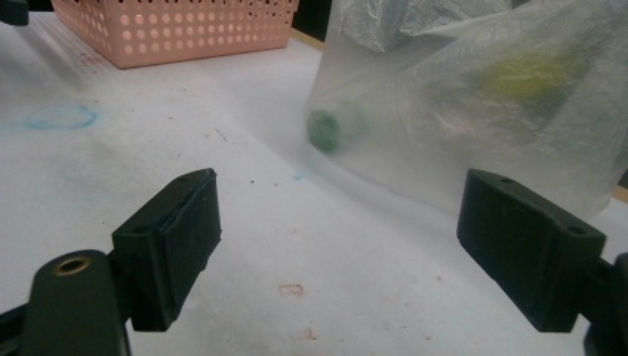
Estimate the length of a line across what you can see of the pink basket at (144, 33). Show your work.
True size ≈ 28.3 cm
Edges: (77, 34), (289, 34)
Size in pixels = 289 - 77 = 212 px
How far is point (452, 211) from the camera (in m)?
0.27
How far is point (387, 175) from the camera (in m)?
0.28
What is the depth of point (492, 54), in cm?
21.1
